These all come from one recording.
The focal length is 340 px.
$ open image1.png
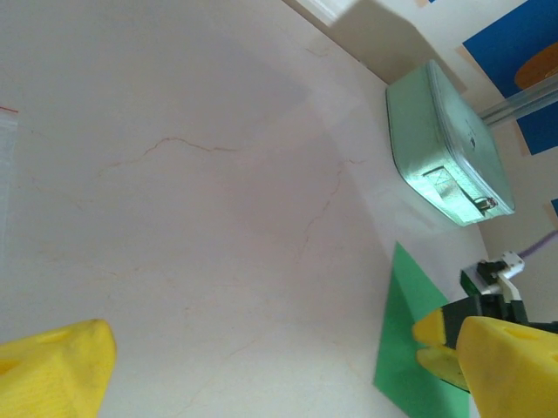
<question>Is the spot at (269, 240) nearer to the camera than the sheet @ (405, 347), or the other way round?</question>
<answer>The spot at (269, 240).</answer>
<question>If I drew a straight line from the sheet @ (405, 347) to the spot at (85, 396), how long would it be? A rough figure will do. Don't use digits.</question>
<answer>Thirty-seven centimetres.</answer>
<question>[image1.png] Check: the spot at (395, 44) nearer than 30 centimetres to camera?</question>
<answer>No.</answer>
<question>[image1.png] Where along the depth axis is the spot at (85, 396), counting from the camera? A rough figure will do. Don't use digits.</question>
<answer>Eight centimetres.</answer>
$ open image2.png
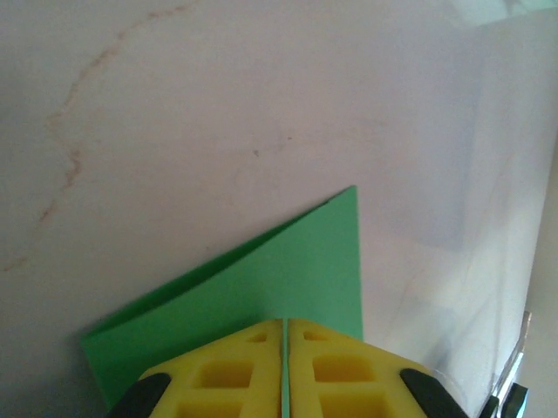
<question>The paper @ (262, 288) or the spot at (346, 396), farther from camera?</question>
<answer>The paper @ (262, 288).</answer>
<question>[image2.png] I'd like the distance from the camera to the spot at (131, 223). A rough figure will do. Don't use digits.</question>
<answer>Seven centimetres.</answer>
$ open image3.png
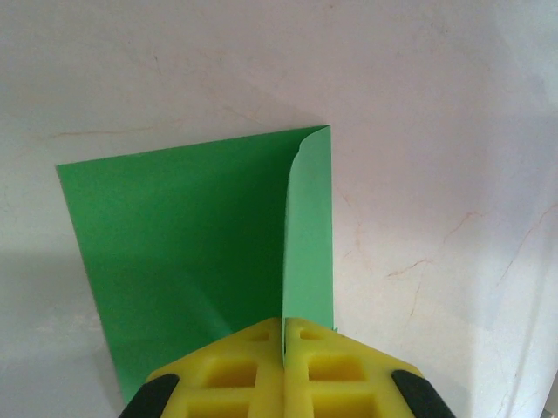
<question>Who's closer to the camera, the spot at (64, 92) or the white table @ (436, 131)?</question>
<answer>The spot at (64, 92).</answer>
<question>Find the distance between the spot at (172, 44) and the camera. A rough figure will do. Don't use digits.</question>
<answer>Ten centimetres.</answer>
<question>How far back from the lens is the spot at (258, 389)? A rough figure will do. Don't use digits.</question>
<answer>Six centimetres.</answer>
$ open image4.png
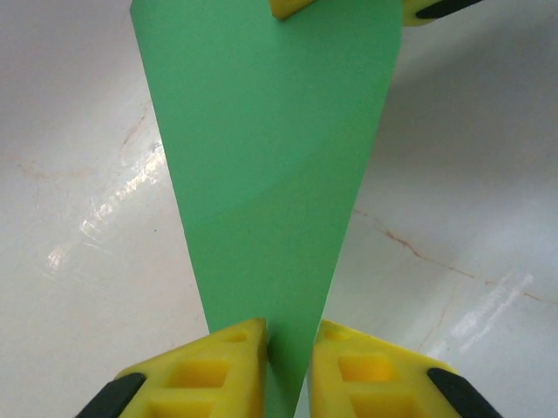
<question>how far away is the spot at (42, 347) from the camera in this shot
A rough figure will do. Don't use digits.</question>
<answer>Thirteen centimetres.</answer>
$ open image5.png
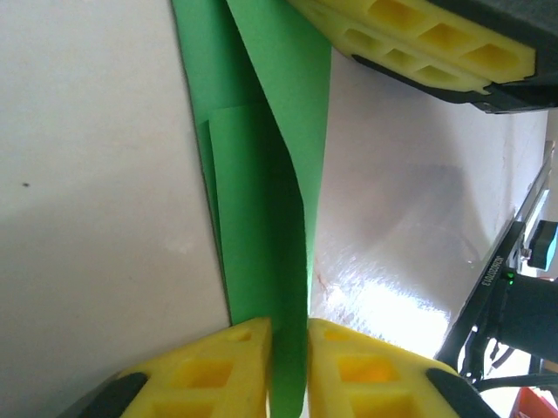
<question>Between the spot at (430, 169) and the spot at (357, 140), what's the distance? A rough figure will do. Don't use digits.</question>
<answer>Seven centimetres.</answer>
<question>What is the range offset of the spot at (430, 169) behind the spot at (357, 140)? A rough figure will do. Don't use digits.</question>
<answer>Five centimetres.</answer>
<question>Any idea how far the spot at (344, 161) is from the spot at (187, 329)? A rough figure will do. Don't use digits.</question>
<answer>Seven centimetres.</answer>
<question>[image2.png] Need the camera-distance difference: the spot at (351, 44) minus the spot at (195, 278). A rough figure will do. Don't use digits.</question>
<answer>Three centimetres.</answer>
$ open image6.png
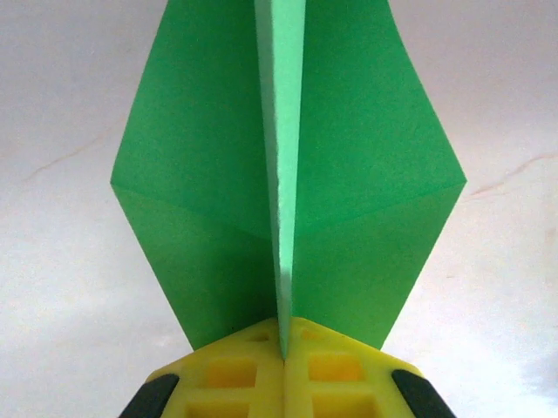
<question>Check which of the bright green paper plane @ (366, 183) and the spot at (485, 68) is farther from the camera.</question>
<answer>The spot at (485, 68).</answer>
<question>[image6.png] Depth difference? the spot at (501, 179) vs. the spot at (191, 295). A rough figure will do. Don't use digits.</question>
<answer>Six centimetres.</answer>
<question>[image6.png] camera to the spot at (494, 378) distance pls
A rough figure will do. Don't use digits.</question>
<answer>Sixteen centimetres.</answer>
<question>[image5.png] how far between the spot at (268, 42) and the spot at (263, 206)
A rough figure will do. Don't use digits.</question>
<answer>Four centimetres.</answer>
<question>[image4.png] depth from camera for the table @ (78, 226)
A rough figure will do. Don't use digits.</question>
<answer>Thirteen centimetres.</answer>
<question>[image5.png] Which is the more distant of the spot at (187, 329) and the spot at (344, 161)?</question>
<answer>The spot at (344, 161).</answer>
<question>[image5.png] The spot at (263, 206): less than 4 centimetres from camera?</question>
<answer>No.</answer>
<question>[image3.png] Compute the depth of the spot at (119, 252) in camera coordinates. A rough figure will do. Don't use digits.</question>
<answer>Eleven centimetres.</answer>
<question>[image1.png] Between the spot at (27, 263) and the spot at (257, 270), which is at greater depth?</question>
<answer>The spot at (257, 270).</answer>
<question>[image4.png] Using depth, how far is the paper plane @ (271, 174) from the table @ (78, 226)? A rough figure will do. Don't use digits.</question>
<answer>Eight centimetres.</answer>
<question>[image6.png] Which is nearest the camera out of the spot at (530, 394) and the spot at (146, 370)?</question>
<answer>The spot at (146, 370).</answer>
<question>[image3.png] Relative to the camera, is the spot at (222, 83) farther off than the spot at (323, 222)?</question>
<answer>No.</answer>
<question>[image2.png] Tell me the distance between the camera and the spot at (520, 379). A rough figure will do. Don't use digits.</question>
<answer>Sixty-two centimetres.</answer>
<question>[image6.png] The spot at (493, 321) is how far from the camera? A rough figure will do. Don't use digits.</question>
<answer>Sixteen centimetres.</answer>
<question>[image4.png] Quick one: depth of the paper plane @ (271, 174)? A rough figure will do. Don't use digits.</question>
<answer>Twelve centimetres.</answer>
